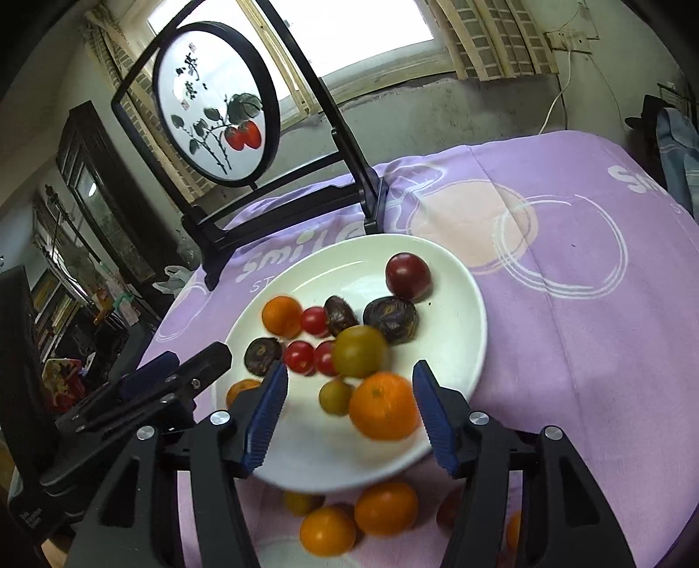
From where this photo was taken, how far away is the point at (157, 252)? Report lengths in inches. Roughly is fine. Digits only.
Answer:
49
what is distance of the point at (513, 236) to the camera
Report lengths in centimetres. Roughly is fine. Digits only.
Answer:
23
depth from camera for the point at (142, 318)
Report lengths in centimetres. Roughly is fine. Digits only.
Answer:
150
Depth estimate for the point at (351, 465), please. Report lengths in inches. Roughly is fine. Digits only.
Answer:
6
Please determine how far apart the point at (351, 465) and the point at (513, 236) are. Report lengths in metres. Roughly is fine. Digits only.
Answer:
0.24
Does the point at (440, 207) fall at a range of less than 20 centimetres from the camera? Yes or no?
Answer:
no
